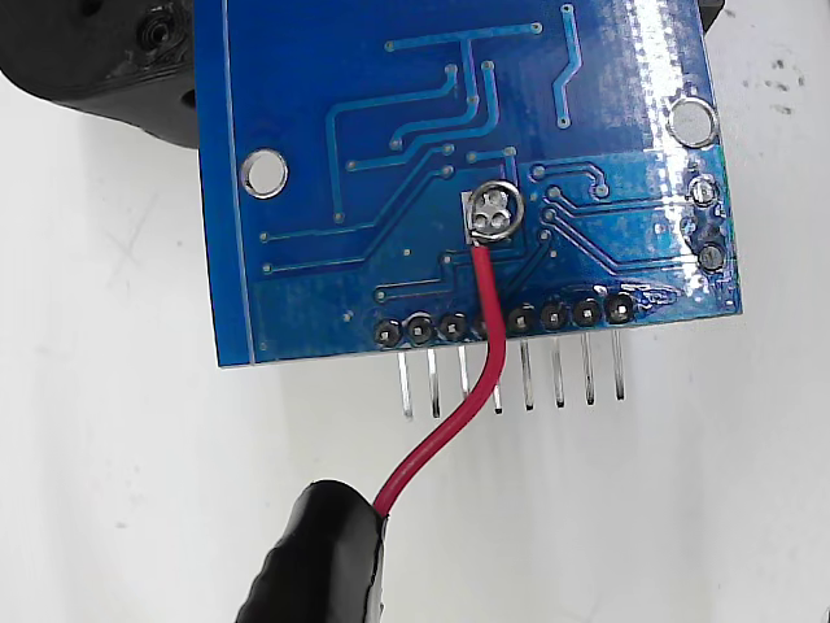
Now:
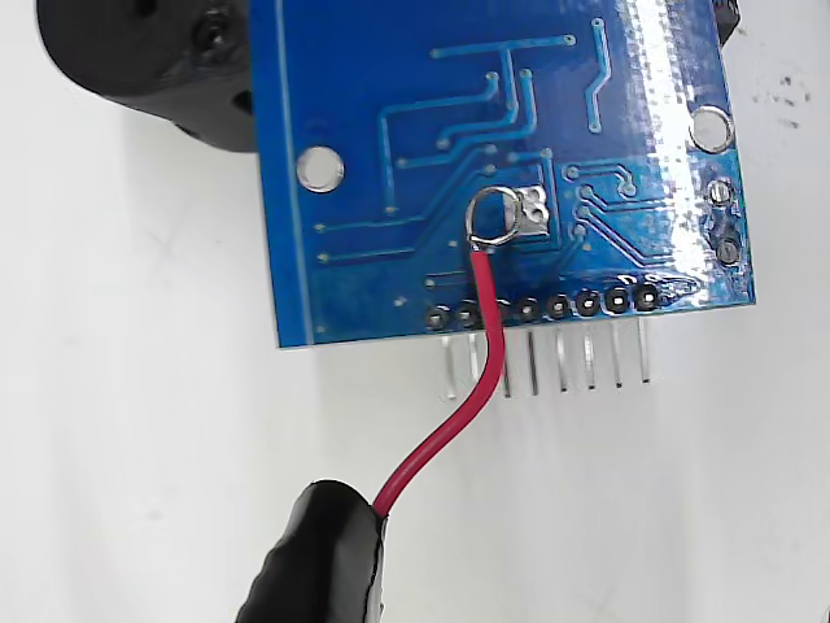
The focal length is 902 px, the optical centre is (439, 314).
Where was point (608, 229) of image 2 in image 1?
[578, 233]
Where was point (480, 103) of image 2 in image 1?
[437, 98]
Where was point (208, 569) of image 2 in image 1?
[178, 582]
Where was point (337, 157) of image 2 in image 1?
[282, 160]
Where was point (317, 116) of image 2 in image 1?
[261, 117]
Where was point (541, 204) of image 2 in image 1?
[503, 207]
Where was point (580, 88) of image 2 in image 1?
[547, 81]
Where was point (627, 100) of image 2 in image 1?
[599, 92]
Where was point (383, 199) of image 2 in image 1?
[331, 205]
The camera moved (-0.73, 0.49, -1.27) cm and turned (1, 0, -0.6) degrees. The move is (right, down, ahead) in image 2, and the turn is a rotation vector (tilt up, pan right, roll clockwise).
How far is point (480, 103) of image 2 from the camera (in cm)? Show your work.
Same point in image 1: (437, 98)
Lens distortion: small
With the camera's turn undone = (437, 98) rotated by (-1, 0, 0.6) degrees = (439, 115)
Disparity in x = 439 - 480 = -41 px
Pixels from centre = 439 - 439 = 0 px
Depth = (focal length × move right - pixels from centre × move ahead) / disparity = (902 × (-0.73) - 0 × (-1.27)) / (-41) = (-658.46 - 0) / (-41) = -658.46 / (-41) = 16.1 cm
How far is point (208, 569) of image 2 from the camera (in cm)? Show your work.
Same point in image 1: (178, 582)
Lens distortion: too large to triangulate
Estimated depth ≈ 24.8 cm
